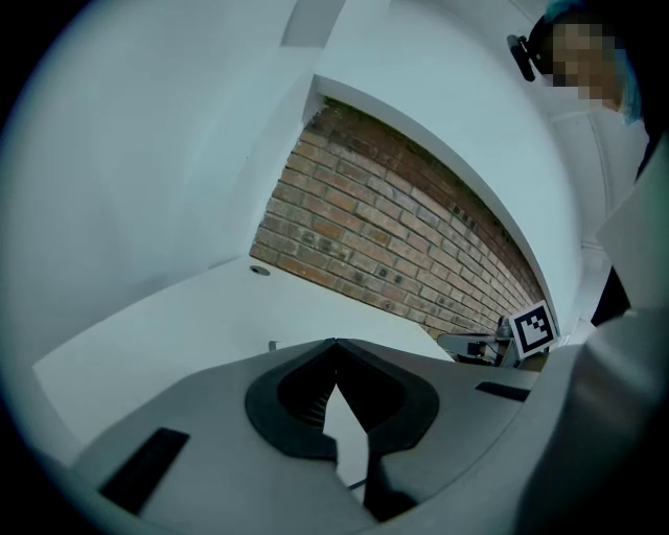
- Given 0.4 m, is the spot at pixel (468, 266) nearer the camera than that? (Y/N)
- N
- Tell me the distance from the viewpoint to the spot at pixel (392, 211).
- 58.2 cm
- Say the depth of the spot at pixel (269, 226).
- 54.3 cm
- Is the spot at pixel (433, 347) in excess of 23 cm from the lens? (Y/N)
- Y
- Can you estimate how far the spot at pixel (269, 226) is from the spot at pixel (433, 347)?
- 75.3 cm
